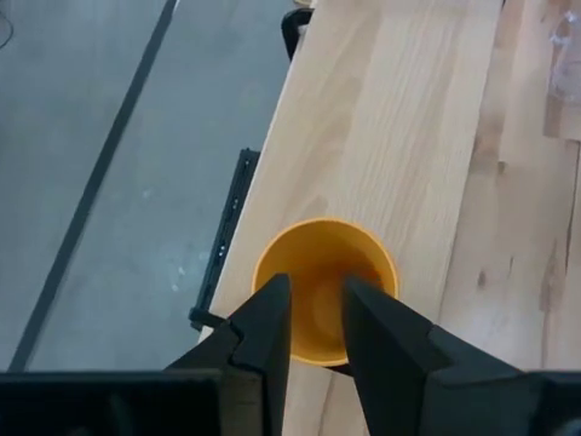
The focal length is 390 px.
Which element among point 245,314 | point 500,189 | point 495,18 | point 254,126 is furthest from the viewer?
point 254,126

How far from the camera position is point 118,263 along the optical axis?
4.850 ft

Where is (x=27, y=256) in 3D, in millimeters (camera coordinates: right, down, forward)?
(-1097, 159, 1588)

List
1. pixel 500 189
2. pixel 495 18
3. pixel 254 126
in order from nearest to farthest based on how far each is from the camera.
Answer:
1. pixel 495 18
2. pixel 500 189
3. pixel 254 126

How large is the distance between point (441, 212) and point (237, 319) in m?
0.31

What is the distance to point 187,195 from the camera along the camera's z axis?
1501 mm

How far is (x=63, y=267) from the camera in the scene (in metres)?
1.53

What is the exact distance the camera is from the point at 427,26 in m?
0.42

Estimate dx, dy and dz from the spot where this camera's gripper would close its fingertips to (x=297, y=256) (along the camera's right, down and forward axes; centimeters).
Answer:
(-0.3, 0.5, 15.1)

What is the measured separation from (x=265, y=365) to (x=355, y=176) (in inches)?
13.09

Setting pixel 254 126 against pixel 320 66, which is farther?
pixel 254 126

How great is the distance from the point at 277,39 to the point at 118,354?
4.521 feet

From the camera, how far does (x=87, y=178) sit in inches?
64.55

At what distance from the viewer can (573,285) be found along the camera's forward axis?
0.44 metres

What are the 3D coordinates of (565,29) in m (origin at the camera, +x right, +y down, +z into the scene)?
(0.374, -0.256, 0.540)

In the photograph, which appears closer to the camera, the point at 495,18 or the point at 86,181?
the point at 495,18

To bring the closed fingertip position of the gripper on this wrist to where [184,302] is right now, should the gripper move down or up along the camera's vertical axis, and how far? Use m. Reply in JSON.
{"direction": "down", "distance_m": 0.276}

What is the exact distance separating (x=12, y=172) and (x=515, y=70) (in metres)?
1.99

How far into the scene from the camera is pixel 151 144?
1.62 metres

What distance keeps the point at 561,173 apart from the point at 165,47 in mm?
1733

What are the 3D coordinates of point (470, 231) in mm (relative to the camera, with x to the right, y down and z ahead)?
(219, 17, 483)

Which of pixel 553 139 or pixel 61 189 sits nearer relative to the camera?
pixel 553 139

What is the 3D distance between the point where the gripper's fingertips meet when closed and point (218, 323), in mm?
245

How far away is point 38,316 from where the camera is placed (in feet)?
4.88

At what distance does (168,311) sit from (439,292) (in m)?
1.21

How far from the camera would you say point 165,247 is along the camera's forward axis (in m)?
1.45

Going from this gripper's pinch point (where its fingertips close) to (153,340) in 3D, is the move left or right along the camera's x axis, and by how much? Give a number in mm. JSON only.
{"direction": "left", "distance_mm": 489}
